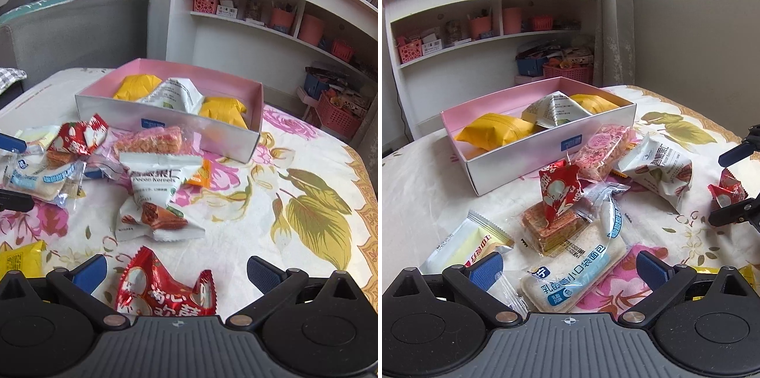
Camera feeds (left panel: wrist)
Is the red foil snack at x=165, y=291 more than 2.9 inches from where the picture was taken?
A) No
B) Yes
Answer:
B)
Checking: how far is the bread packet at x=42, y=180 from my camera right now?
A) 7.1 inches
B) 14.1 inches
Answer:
A)
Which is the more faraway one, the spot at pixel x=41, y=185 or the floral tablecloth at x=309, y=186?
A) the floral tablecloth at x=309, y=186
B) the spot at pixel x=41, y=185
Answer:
A)
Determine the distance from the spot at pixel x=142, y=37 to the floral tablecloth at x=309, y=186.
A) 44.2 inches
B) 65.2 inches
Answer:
A)
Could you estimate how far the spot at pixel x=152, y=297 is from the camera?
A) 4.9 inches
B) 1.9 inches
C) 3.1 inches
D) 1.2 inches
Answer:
A)
